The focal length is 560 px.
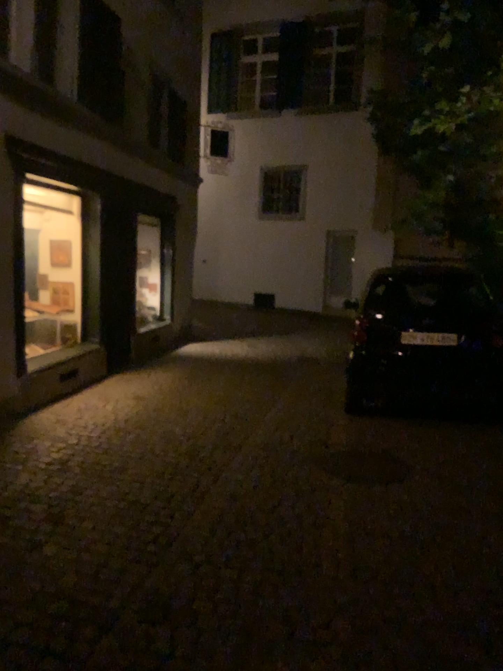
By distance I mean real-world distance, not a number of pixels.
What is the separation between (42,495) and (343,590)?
1.96 metres

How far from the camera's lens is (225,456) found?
451cm

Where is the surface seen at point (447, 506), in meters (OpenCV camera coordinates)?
(1.27, 1.14, 3.63)

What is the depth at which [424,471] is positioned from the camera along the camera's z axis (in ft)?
13.8

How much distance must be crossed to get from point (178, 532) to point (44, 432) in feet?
6.59

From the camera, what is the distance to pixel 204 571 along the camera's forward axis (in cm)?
283

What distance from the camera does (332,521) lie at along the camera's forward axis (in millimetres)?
3402

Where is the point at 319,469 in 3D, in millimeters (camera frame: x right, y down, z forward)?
(525, 1070, 4285)

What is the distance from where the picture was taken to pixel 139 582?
2.72 meters

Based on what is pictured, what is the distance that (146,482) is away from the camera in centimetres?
390

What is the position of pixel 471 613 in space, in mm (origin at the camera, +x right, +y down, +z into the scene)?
(979, 1262, 2500)

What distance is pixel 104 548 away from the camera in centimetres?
300

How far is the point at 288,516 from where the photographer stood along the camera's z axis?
3465 mm

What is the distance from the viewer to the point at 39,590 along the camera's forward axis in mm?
2613

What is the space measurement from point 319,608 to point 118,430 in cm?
282
